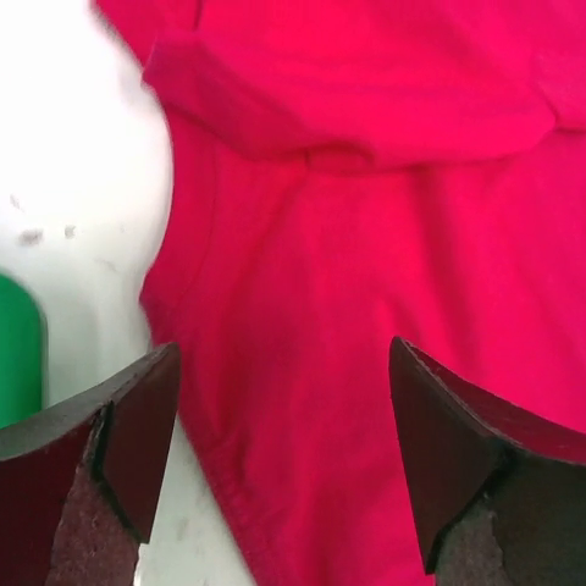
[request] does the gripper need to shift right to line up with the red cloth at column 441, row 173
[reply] Yes.
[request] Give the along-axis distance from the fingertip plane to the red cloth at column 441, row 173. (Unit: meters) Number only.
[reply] 0.12
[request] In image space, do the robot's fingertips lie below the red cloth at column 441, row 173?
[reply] Yes.
